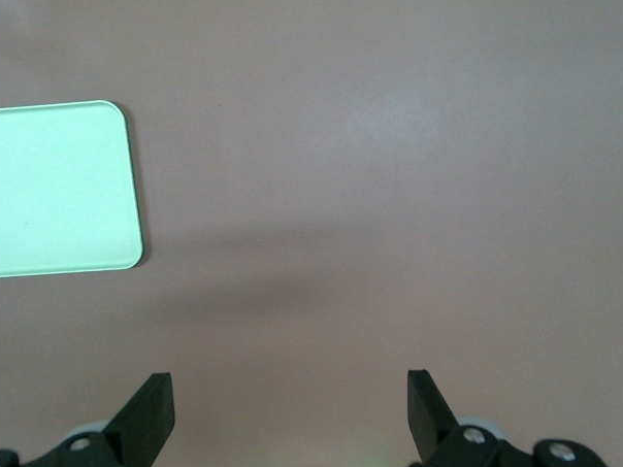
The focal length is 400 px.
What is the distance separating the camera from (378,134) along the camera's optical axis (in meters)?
0.61

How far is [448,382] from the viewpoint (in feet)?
2.19

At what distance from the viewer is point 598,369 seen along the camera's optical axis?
25.64 inches

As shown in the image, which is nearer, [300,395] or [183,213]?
[183,213]

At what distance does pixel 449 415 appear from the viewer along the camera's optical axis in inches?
4.48

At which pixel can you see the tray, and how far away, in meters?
(57, 188), 0.640 meters

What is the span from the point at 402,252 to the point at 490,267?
14.3cm

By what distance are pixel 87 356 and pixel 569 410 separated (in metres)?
0.83

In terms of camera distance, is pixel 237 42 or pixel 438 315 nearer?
pixel 237 42

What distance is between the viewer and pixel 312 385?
68.2 centimetres

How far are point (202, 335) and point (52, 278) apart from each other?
0.887 feet

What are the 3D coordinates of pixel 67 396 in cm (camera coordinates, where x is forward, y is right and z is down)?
(70.9, -43.3, 28.9)

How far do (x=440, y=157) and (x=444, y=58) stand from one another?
0.14 metres

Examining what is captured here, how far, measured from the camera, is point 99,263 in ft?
2.16

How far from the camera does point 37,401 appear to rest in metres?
0.71

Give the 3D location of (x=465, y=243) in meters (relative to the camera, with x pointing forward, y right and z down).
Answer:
(0.629, 0.245, 0.016)

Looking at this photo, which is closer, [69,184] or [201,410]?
[69,184]

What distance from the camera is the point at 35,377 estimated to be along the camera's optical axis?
0.71m
